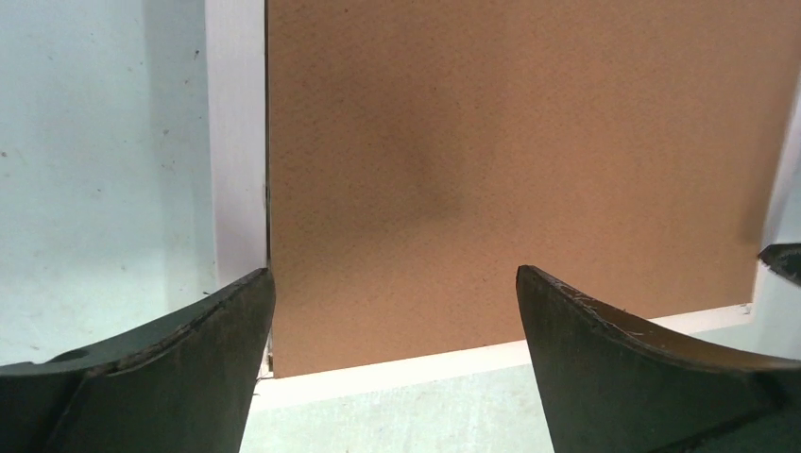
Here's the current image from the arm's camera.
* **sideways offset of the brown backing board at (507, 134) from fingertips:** 0.048 meters to the right
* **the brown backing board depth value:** 0.177 meters
